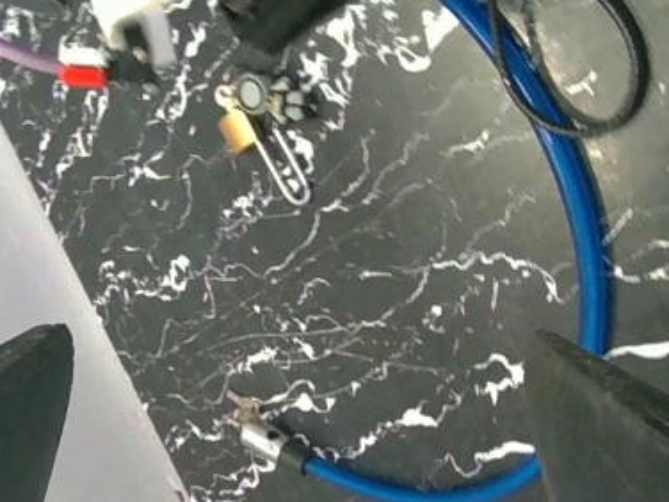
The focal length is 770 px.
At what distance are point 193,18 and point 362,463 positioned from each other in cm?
34.0

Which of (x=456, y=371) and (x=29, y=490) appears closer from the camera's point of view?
(x=29, y=490)

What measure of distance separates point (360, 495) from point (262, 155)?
26.1 cm

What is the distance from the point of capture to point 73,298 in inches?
31.70

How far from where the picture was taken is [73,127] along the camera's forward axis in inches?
27.54

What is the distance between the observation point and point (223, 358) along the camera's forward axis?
0.65 metres

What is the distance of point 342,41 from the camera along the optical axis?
0.45 metres

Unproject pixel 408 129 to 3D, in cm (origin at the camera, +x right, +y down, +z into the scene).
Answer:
(4.2, -6.9, 44.1)

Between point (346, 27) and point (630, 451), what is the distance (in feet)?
1.25

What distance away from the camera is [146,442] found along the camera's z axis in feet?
2.58

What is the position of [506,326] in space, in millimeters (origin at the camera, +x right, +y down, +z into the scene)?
(96, 43, 437)

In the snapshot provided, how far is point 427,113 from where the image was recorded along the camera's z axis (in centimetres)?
42.8

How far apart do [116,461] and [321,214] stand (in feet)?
1.32

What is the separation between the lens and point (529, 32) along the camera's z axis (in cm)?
37.3

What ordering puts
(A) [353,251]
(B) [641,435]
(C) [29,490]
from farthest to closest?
(A) [353,251] > (C) [29,490] > (B) [641,435]

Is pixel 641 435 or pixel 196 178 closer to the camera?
pixel 641 435

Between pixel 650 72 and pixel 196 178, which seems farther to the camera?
pixel 196 178

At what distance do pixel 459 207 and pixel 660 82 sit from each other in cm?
12.8

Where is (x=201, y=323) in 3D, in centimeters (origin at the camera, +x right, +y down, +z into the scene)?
(-11.3, 6.1, 65.3)

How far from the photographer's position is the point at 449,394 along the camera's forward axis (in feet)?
1.58

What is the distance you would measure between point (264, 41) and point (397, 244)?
19.9 cm

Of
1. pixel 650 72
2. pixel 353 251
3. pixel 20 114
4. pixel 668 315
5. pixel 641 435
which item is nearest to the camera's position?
pixel 641 435

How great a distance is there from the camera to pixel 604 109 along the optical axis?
0.36 m
